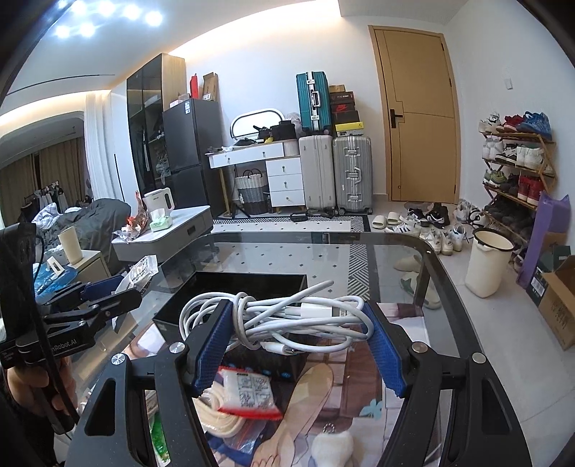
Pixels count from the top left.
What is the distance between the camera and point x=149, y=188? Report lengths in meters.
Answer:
around 2.46 m
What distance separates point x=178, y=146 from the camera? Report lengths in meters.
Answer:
around 2.06 m
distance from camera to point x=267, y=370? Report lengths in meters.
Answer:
around 0.21 m
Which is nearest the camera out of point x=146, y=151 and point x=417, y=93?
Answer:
point x=417, y=93
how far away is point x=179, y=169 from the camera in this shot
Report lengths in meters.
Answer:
around 2.19 m
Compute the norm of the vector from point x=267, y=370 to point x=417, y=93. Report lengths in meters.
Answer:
around 2.70 m
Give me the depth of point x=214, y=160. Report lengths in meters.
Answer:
around 2.09 m
